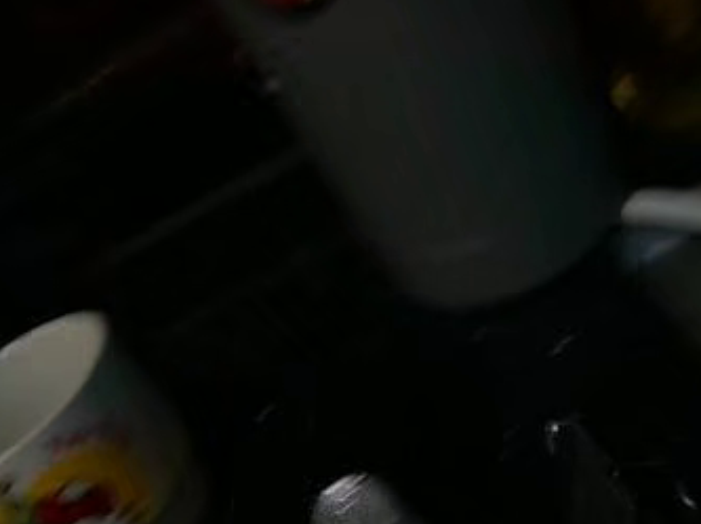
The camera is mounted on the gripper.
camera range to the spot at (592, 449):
3.7in
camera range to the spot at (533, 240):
13.5in
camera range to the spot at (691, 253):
13.8in
